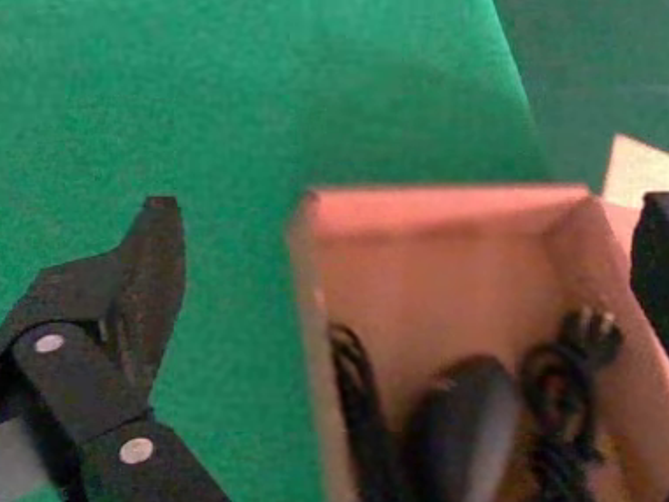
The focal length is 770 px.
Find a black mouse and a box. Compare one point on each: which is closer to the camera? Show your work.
Black mouse: at (466, 416), depth: about 37.9 cm
Box: at (450, 271), depth: about 43.8 cm
Depths: 37.9 < 43.8
Answer: black mouse
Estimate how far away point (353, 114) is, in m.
0.485
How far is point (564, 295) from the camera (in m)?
0.450
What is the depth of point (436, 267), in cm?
43.7
